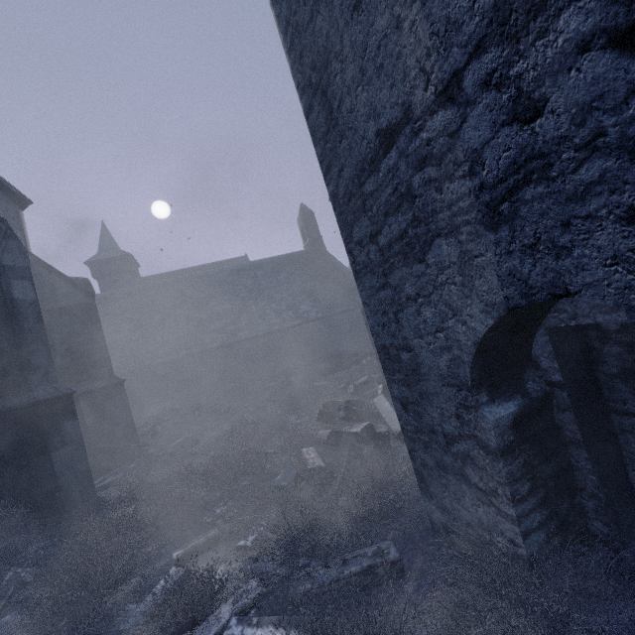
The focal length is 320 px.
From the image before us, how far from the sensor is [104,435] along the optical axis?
27.0 ft

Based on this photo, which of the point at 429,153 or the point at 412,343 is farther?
the point at 412,343

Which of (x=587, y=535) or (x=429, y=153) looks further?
(x=587, y=535)

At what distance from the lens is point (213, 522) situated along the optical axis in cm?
378

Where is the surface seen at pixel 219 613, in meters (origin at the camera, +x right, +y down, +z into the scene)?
(-0.76, 2.32, 2.48)

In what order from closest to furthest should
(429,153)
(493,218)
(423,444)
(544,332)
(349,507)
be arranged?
(493,218) → (429,153) → (544,332) → (423,444) → (349,507)

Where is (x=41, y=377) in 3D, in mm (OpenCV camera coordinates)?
(-4726, 1027, 5430)

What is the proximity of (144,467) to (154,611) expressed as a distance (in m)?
4.82

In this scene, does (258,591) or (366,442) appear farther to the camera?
(366,442)

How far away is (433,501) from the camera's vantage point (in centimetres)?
276

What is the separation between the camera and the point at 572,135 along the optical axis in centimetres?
114

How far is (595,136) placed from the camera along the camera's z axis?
1.08 metres

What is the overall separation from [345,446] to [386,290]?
123 inches

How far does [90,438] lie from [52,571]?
5114 millimetres

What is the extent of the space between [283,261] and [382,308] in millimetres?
24253

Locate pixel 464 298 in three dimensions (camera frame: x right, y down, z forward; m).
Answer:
(0.84, -0.11, 1.81)

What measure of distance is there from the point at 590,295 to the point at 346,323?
19934mm

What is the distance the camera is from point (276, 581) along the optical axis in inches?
106

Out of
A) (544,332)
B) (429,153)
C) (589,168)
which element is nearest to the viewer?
(589,168)

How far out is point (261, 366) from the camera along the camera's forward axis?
19.2 metres

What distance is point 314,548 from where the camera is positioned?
8.98 ft

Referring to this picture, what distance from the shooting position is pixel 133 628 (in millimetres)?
2561

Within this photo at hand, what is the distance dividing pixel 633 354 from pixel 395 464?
2.69m
